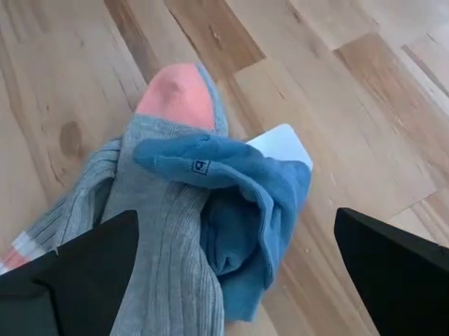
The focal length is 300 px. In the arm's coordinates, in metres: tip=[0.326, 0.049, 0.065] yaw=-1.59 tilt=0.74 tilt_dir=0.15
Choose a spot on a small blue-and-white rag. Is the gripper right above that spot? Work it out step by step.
Small blue-and-white rag: pixel (237, 208)
Going straight down, the gripper lands at: (248, 238)
Error right in the image ≈ -0.005 m
Error up in the image ≈ 0.015 m
Image right, in the arm's axes = (cos(yaw), sin(yaw)) = (cos(-1.59), sin(-1.59)) = (-0.019, -1.000)
Image up, in the arm's axes = (-sin(yaw), cos(yaw)) = (1.000, -0.019)
Move = error right × image right + error up × image up = -0.005 × (-0.019, -1.000) + 0.015 × (1.000, -0.019) = (0.015, 0.005) m
Goal = tip + move = (0.326, 0.049) + (0.015, 0.005) = (0.341, 0.054) m
Distance to move = √(0.015² + 0.005²) = 0.016 m
Lined up (within 0.02 m)? 0.016 < 0.02, so yes
